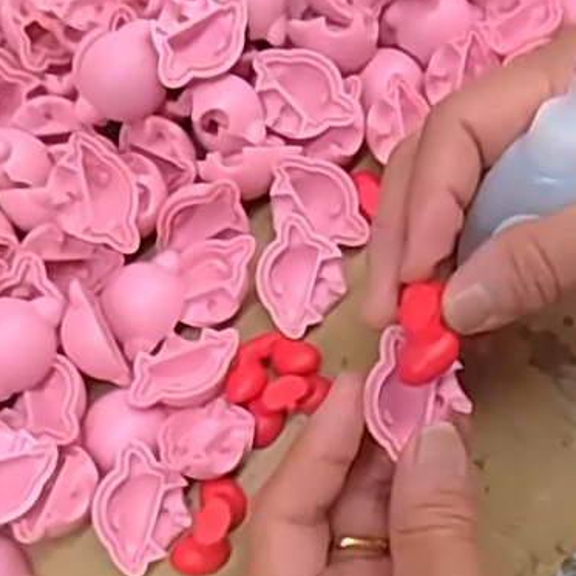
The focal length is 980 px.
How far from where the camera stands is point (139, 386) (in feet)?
0.99

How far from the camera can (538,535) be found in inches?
11.68

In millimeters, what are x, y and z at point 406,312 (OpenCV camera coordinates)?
(31, 7, 254)

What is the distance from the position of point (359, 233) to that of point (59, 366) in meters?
0.11

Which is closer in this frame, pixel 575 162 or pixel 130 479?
pixel 575 162

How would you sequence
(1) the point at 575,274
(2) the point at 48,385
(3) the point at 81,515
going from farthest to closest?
(2) the point at 48,385 > (3) the point at 81,515 > (1) the point at 575,274

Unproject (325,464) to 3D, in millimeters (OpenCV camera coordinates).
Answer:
(9, 45, 248)

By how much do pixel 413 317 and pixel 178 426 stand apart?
0.09 m

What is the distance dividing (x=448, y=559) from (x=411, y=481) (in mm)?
24

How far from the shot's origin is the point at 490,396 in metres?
0.31

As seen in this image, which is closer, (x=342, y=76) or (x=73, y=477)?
(x=73, y=477)

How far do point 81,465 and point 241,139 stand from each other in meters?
0.12

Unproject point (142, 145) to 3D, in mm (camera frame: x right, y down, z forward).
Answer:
(-49, -47, 337)

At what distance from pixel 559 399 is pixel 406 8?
146 mm

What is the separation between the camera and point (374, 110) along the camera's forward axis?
33.5 cm

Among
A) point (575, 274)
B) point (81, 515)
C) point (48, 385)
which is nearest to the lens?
point (575, 274)

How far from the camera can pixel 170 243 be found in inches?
13.03

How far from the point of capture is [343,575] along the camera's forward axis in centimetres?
26.8

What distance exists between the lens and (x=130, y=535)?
0.952 ft

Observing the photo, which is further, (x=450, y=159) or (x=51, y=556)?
(x=51, y=556)

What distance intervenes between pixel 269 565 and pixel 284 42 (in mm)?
180

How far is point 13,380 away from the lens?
0.30m

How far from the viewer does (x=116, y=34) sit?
1.055 feet
